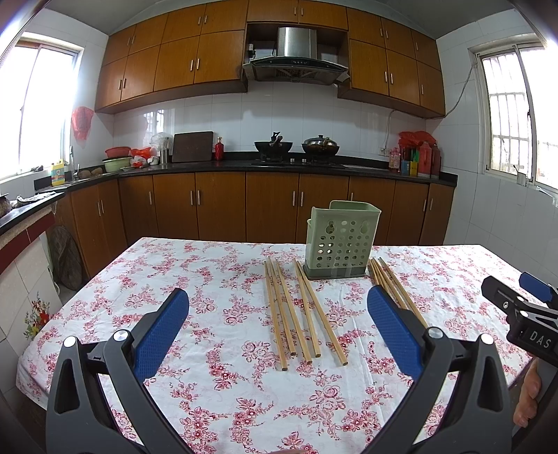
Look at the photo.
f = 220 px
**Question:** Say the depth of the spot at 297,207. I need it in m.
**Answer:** Approx. 1.58 m

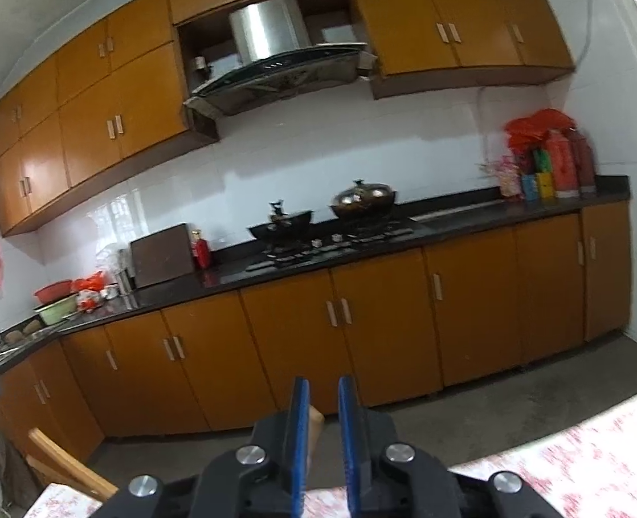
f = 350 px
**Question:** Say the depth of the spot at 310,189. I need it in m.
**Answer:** Approx. 1.89 m

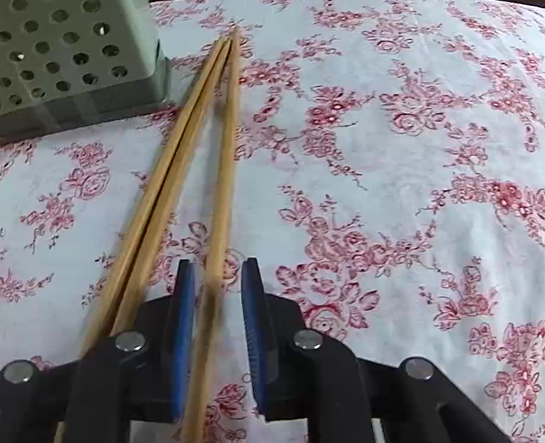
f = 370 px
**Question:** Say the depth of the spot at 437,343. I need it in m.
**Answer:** Approx. 0.13 m

